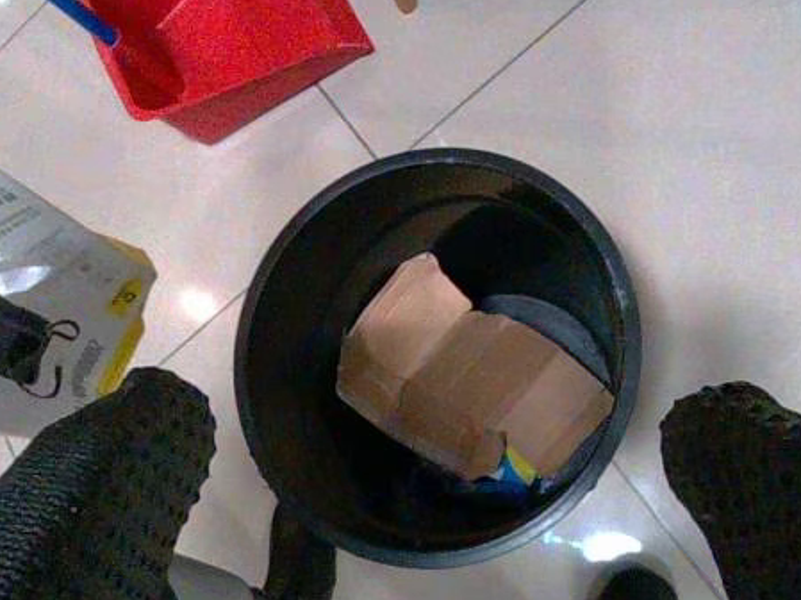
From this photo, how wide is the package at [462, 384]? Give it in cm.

13.2 cm

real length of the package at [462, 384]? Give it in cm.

20.4 cm

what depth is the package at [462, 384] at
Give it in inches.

23.5 in

